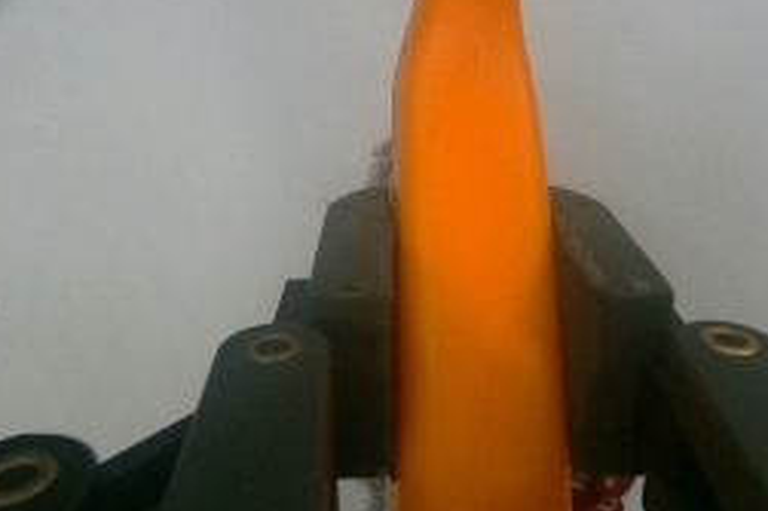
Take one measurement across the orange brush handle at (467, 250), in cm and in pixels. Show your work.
Actual size ≈ 1.9 cm
Edges: (399, 250), (552, 250)
Size in the image = 552 - 399 = 153 px
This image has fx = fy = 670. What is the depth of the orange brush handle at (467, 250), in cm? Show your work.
Distance from the camera = focal length × actual size / size in the image = 670 × 1.9 / 153 = 8.3 cm
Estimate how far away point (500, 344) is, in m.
0.082
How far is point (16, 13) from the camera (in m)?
0.234
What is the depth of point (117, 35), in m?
0.226
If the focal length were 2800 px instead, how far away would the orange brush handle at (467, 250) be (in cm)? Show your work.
Distance from the camera = focal length × actual size / size in the image = 2800 × 1.9 / 153 = 34.8 cm
